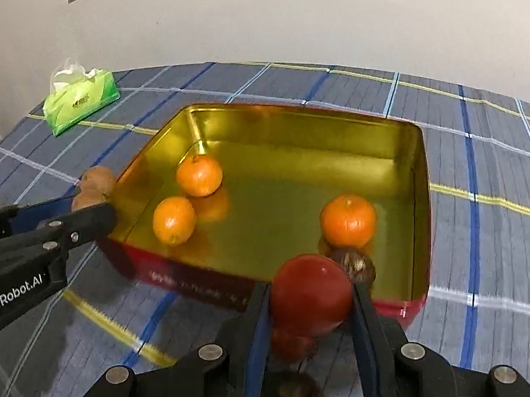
(1) For a viewer looking at a mirror reflection of this photo, which item sits on the left-hand side, the green tissue pack or the red round fruit at <310, 297>?
Solution: The red round fruit
(2) Suppose the robot spins its wrist half a turn around the camera's viewing axis. Would the green tissue pack then appear left or right of the red round fruit at <310, 297>?
Solution: Right
(3) With only the camera's flash lighting them and equally reflective surfaces, which should I tell someone will look dimmer, the red round fruit at <310, 297> or the green tissue pack?
Solution: The green tissue pack
